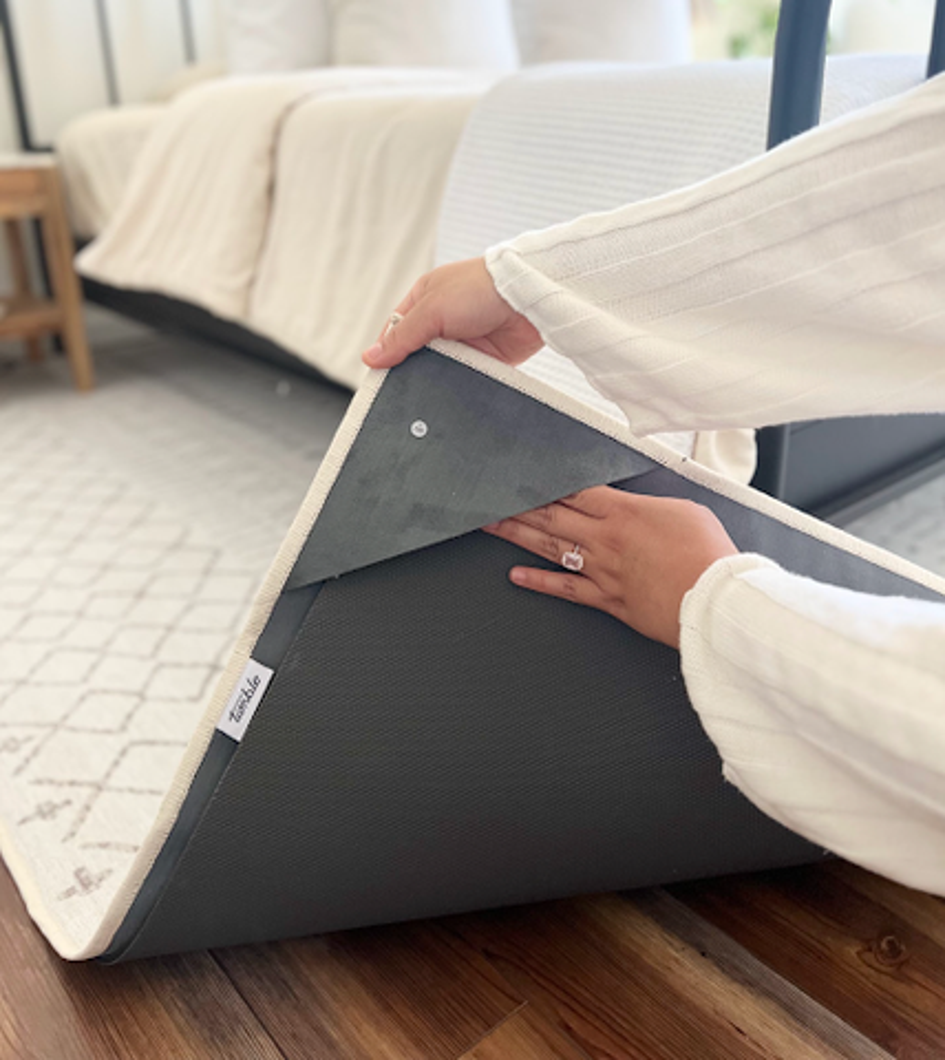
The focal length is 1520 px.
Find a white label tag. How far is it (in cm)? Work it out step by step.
Location: (243, 701)
Edges: (228, 734), (261, 663)
Size in pixels = √((261 − 228)² + (734 − 663)²) = 78 px
Real size ≈ 5.0 cm
Distance from the camera = focal length × real size / size in pixels = 1520 × 5.0 / 78 = 97.4 cm
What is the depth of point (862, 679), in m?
0.840
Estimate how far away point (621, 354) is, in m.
0.930
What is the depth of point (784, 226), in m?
0.877
